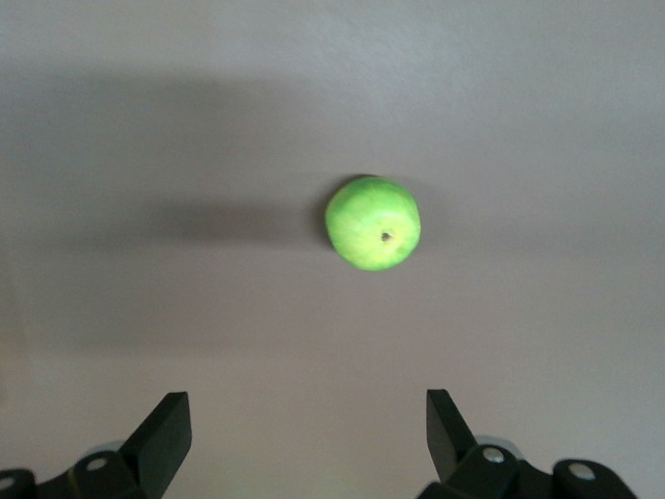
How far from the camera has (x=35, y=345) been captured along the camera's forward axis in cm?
40.8

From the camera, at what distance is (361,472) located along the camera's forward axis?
515mm

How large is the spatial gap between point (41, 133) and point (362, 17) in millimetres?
278

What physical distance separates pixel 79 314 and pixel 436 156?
37.8 cm

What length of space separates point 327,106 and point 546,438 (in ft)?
1.609

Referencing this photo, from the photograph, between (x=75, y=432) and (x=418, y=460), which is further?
(x=418, y=460)

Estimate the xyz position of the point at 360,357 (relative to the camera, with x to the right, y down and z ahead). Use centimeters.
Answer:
(2.7, 11.6, 44.2)

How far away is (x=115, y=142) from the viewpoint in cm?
33.6

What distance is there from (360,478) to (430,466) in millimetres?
93

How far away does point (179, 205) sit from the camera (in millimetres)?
361

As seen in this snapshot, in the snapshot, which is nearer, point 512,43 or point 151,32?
point 151,32

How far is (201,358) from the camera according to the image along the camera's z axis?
428mm

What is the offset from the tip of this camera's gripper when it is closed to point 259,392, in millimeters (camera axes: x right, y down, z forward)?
(-75, 99, 288)

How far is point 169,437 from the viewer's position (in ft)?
0.427

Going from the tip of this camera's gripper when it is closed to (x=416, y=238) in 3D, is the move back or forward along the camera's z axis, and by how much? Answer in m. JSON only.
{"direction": "forward", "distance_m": 0.167}

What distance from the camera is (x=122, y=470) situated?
0.101 metres

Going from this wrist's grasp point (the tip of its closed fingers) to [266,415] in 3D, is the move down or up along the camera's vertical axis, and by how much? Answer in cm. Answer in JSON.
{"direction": "down", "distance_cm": 13.1}

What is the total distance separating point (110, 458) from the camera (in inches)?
4.17

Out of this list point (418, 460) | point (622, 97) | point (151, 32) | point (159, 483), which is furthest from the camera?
point (418, 460)

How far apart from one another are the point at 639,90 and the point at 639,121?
0.087 feet

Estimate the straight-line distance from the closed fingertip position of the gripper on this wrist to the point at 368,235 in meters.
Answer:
0.174

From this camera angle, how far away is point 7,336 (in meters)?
0.401

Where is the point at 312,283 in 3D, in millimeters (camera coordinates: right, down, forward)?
(-23, 32, 402)

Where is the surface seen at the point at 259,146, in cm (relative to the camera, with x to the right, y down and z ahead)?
(-6.5, -9.0, 34.5)

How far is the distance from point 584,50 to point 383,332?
314 millimetres

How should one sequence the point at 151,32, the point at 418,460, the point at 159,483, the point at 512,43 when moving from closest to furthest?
the point at 159,483 < the point at 151,32 < the point at 512,43 < the point at 418,460

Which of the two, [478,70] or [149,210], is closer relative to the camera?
[478,70]
